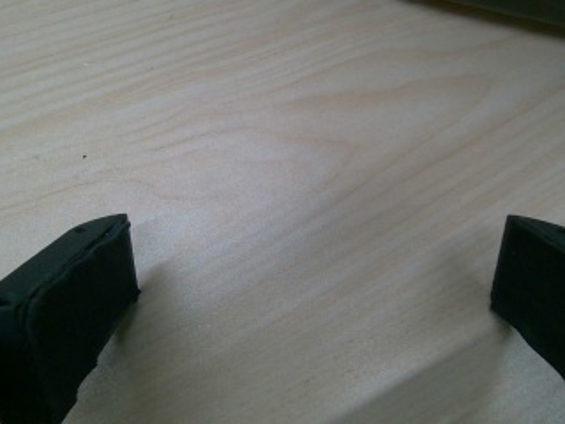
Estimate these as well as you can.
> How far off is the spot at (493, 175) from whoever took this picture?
around 11.2 cm
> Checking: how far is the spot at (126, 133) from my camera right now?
around 11.9 cm
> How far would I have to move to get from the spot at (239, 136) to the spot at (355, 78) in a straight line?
around 4.5 cm
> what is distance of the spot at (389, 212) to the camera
around 10.7 cm
